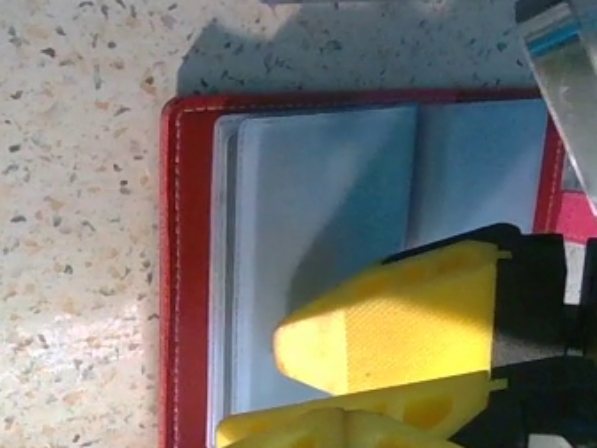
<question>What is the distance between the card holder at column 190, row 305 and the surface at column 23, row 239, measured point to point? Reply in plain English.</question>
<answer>Straight-line distance, the card holder at column 190, row 305 to the surface at column 23, row 239: 4.3 centimeters.</answer>
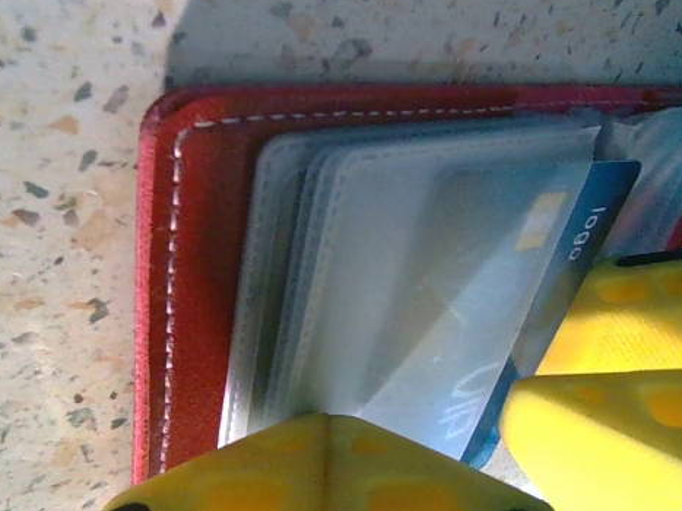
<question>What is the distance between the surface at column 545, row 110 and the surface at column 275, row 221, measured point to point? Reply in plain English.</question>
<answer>Straight-line distance, the surface at column 545, row 110 to the surface at column 275, row 221: 5.3 centimeters.</answer>
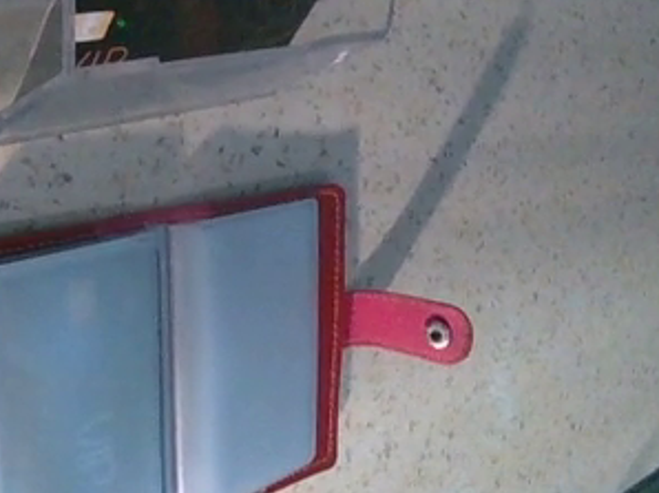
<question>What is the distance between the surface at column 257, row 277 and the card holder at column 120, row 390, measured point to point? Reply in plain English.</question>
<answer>Straight-line distance, the surface at column 257, row 277 to the card holder at column 120, row 390: 5.8 centimeters.</answer>
